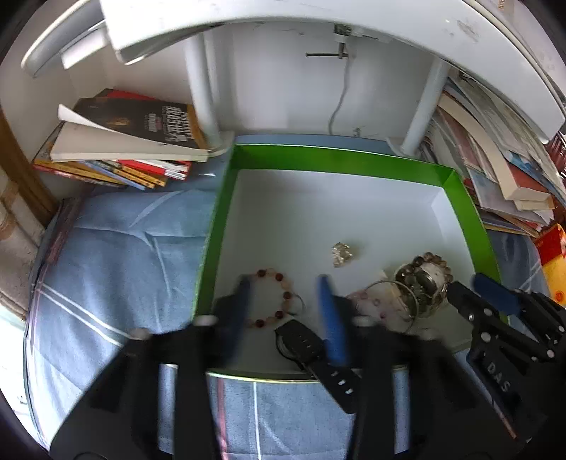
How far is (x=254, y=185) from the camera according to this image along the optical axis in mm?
246

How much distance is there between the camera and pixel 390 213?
254 mm

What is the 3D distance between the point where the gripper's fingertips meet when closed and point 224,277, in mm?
75

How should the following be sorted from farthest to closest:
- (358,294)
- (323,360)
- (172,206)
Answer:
(172,206)
(358,294)
(323,360)

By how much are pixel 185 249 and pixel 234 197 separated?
0.079 meters

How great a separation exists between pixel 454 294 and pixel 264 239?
0.619 ft

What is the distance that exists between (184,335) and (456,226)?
0.293m

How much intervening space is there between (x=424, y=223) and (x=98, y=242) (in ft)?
1.453

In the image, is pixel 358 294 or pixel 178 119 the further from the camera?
pixel 178 119

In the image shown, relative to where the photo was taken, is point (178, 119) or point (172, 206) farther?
point (178, 119)

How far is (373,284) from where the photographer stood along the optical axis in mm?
198

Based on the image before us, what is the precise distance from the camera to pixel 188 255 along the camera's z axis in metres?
0.216

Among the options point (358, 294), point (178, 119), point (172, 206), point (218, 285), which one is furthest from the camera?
point (178, 119)

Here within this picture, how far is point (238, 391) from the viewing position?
5.74 inches

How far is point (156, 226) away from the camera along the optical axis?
232 millimetres

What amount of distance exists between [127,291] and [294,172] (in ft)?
0.760

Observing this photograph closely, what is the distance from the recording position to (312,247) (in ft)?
0.740

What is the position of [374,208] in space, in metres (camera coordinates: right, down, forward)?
(0.116, -0.021, 0.256)

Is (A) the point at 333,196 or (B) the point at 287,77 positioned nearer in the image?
(A) the point at 333,196

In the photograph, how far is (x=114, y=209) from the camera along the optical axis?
243mm

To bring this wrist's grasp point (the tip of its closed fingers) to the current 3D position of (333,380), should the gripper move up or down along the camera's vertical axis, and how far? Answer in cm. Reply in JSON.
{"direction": "down", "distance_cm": 4.6}

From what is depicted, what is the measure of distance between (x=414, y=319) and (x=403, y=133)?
1.216 ft

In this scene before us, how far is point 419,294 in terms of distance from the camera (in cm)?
17.1

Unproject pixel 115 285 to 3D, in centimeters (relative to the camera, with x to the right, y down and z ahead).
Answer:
(-19.2, 7.0, 18.8)

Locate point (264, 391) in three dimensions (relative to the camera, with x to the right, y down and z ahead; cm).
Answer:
(-1.6, 14.4, 14.8)

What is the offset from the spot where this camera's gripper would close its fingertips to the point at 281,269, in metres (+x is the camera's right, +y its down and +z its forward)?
(-0.001, 0.009, 0.080)

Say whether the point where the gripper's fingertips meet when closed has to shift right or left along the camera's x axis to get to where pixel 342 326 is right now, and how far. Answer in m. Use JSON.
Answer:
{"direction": "right", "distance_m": 0.024}
